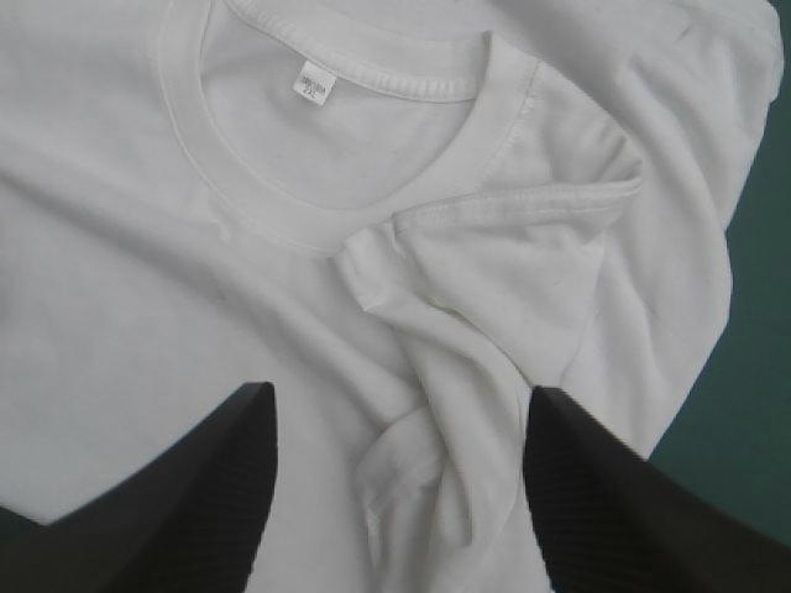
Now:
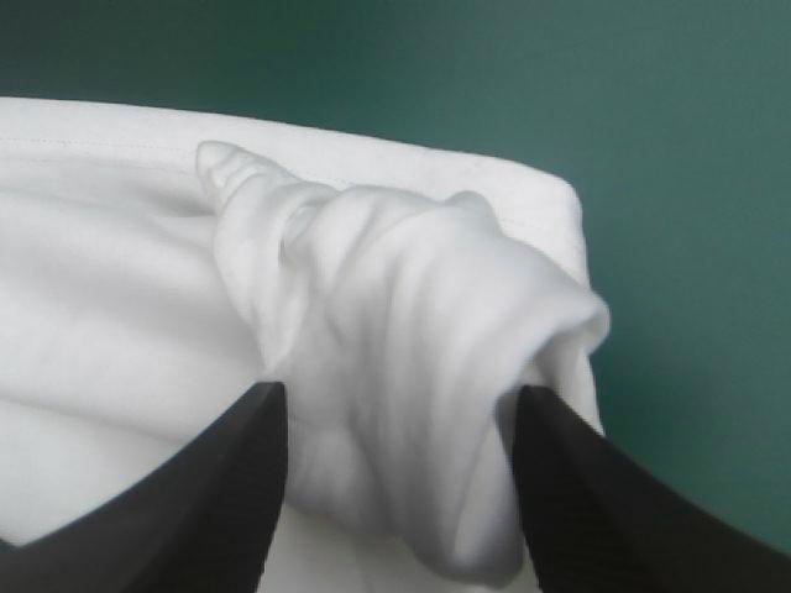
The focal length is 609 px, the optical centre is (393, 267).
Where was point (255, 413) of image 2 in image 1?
on the gripper
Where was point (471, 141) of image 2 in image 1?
out of view
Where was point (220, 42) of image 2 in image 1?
out of view
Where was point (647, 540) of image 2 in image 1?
on the gripper
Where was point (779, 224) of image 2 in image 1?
out of view
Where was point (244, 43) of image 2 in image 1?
out of view
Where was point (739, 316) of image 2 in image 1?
out of view
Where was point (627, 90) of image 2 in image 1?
out of view
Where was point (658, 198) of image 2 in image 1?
out of view
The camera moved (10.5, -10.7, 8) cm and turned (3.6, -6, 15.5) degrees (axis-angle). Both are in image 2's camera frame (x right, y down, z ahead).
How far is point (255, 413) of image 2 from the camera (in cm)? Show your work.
Same point in image 1: it moves with the camera, so can't triangulate
Estimated depth ≈ 10.3 cm
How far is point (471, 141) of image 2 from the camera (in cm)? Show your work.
Same point in image 1: out of view, so can't triangulate
Estimated depth ≈ 17.6 cm
